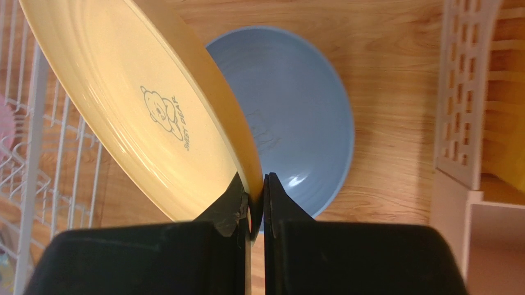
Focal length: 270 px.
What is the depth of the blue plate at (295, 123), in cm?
26.1
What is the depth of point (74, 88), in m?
0.197
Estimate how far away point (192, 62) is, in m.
0.088
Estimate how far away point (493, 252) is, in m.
0.222
